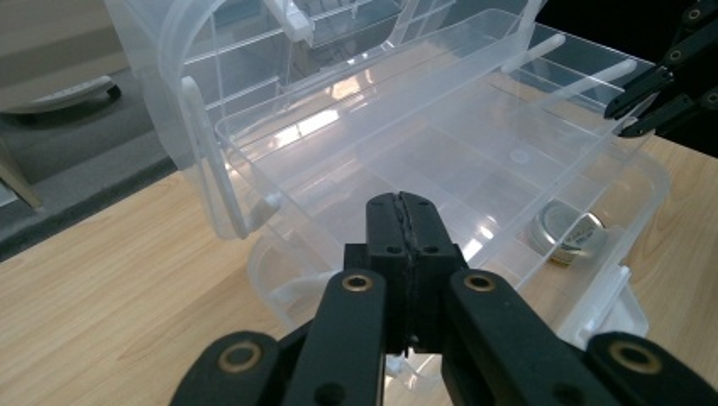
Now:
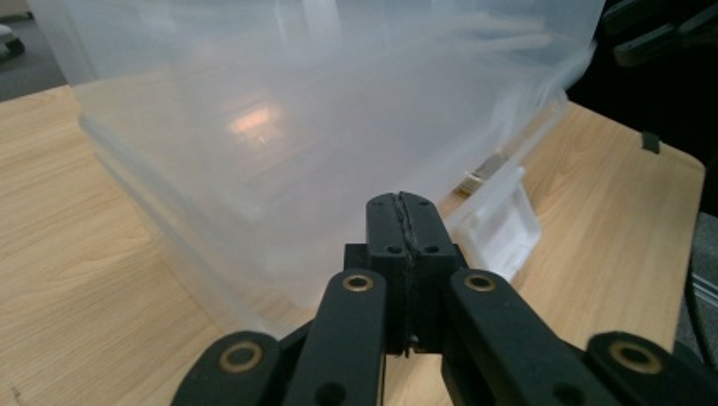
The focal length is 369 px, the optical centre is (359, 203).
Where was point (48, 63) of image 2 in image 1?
[139, 105]
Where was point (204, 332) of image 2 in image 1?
out of view
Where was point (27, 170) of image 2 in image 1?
[169, 256]
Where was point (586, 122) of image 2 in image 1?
[683, 162]
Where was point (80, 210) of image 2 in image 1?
[214, 295]
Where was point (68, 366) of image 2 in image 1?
out of view
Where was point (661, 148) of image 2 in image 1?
out of view
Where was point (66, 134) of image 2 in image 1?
[192, 218]
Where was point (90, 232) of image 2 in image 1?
[225, 317]
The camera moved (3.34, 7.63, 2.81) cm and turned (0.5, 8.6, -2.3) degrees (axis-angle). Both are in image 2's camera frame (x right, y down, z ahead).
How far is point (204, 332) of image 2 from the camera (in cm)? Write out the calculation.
Match in image 1: out of view, so can't triangulate
Estimated depth ≈ 23.9 cm
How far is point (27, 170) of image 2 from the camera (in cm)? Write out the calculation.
Match in image 1: (169, 256)
Lens distortion: small
Without the rotation = (169, 256) rotated by (-0.5, -8.6, 2.3) degrees = (90, 255)
Parallax in y = 255 - 170 = 85 px
Pixels from centre = 255 - 203 = 52 px
Depth = (focal length * move down - pixels from centre * move ahead) / parallax = (369 * 7.63 - 52 * 2.81) / 85 = (2815.47 - 146.12) / 85 = 2669.35 / 85 = 31.4 cm
